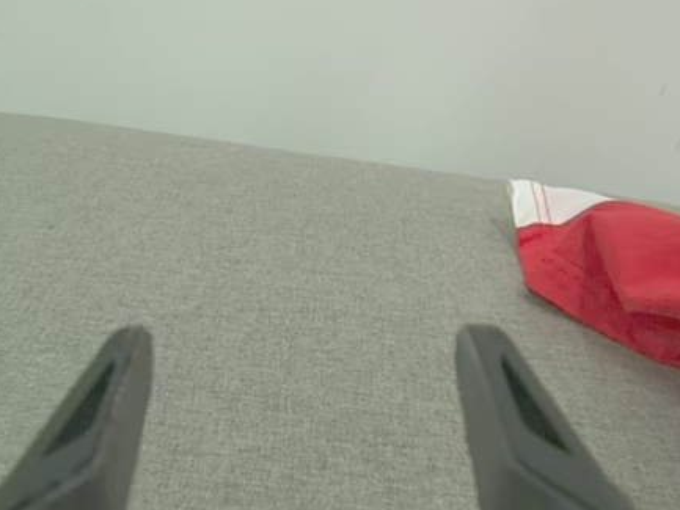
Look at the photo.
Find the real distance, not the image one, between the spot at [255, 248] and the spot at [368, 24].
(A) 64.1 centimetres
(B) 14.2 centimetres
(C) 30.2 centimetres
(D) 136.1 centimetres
(C) 30.2 centimetres
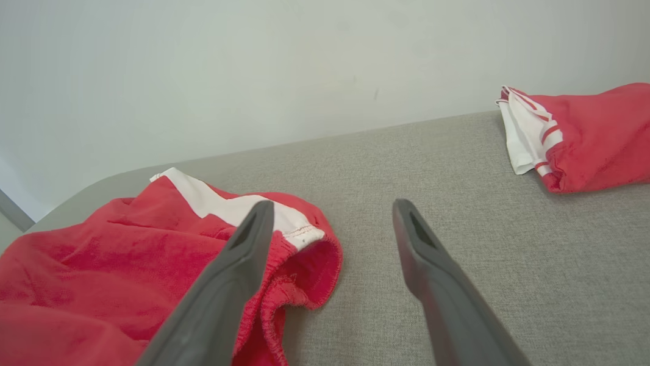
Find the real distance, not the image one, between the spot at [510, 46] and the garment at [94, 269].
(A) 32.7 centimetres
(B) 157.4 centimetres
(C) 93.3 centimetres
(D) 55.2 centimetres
(D) 55.2 centimetres
